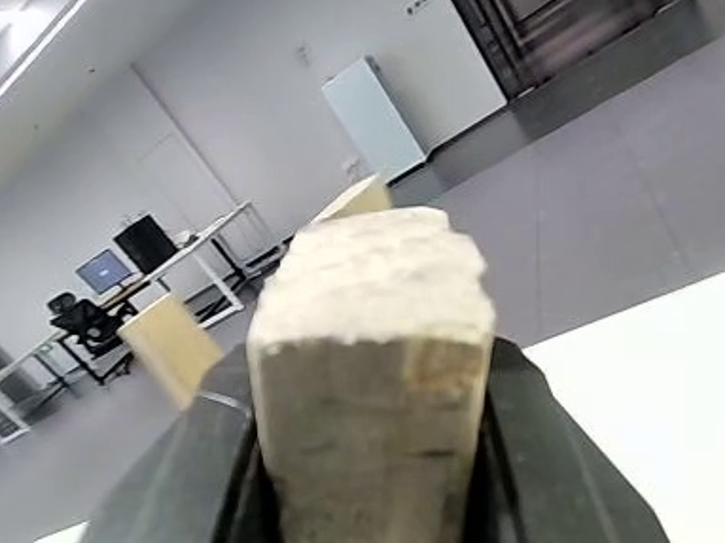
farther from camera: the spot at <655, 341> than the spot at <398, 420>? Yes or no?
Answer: yes
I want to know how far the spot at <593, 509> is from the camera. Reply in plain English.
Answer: The camera is separated from the spot at <593, 509> by 56 mm.
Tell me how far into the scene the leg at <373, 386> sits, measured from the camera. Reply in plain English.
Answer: From the lens, the leg at <373, 386> is about 60 mm away.
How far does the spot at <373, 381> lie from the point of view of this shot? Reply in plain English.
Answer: In camera coordinates, the spot at <373, 381> has a depth of 60 mm.
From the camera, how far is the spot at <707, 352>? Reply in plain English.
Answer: Along the camera's viewing axis, the spot at <707, 352> is 371 mm out.
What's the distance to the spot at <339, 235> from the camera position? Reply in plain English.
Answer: From where the picture was taken, the spot at <339, 235> is about 78 mm away.
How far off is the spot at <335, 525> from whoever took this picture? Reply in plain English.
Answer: The camera depth at the spot at <335, 525> is 66 mm.
